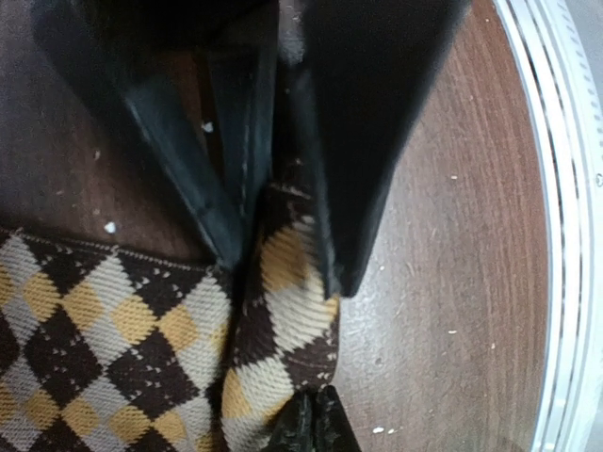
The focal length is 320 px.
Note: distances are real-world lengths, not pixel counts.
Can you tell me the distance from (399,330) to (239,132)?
88mm

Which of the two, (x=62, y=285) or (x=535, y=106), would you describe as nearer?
(x=62, y=285)

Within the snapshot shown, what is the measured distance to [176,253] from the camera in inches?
3.41

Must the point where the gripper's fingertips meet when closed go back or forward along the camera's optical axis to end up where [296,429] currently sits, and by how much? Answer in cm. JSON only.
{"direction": "back", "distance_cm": 2.6}

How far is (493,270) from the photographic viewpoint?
12.9 cm

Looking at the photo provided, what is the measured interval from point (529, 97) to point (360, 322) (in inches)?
6.18

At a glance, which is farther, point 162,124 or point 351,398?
point 351,398

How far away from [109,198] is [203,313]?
0.143 feet

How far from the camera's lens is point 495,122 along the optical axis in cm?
12.9

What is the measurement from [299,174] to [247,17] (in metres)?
0.046

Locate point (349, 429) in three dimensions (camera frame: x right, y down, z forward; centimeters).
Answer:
(1.0, 4.7, 6.7)

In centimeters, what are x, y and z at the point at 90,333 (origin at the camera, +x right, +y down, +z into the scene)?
(-6.3, 2.8, 7.4)

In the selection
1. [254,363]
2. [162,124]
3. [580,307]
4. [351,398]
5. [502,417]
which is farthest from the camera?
[580,307]

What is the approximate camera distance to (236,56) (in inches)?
3.06

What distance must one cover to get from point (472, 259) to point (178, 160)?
119mm

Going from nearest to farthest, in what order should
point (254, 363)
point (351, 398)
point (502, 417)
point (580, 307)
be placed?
point (254, 363) → point (351, 398) → point (502, 417) → point (580, 307)

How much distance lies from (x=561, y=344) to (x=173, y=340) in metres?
0.225

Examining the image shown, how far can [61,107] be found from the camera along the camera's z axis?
72 millimetres

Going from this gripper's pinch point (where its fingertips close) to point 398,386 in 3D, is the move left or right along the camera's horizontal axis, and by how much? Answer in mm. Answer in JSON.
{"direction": "right", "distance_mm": 34}

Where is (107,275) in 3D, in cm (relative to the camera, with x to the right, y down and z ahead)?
(-5.6, 1.1, 7.6)

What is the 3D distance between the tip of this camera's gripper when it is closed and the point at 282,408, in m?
0.020

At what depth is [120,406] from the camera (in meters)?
0.076

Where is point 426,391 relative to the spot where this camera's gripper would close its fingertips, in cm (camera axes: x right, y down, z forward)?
(4.9, 1.4, 2.5)

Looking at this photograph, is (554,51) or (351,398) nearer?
(351,398)

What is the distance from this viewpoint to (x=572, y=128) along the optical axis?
0.515ft

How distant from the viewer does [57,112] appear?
0.236 ft

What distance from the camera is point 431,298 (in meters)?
0.117
